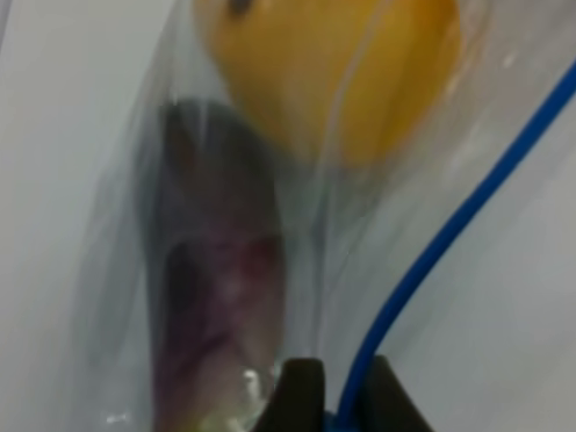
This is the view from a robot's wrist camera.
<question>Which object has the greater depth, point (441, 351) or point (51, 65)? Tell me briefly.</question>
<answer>Point (51, 65).</answer>
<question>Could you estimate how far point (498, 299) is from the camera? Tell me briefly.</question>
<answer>17.4 centimeters or so.</answer>
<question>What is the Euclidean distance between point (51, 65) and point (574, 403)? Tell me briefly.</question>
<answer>Best guess: 22.7 centimeters.</answer>
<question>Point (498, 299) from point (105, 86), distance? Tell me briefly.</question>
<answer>16.7 centimeters</answer>
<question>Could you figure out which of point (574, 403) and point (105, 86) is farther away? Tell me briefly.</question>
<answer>point (105, 86)</answer>
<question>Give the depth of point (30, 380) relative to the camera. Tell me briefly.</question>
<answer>26.3 centimeters.</answer>
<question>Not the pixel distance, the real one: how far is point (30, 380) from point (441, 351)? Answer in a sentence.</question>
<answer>I get 16.0 centimeters.</answer>
